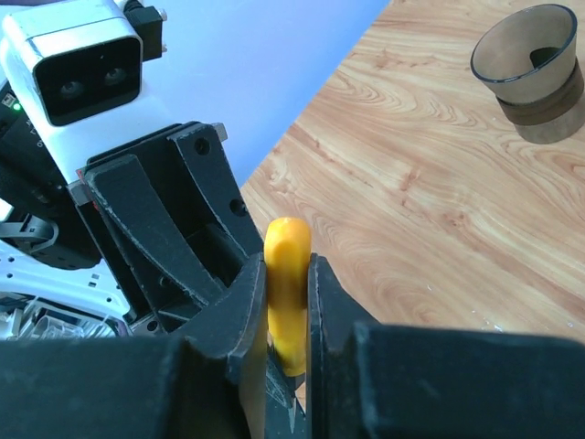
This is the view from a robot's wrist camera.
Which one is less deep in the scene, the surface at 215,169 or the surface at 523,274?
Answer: surface at 215,169
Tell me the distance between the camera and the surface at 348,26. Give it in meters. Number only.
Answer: 0.756
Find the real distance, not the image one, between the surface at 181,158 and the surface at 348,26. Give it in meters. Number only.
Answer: 0.695
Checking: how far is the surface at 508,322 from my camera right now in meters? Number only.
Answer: 0.350
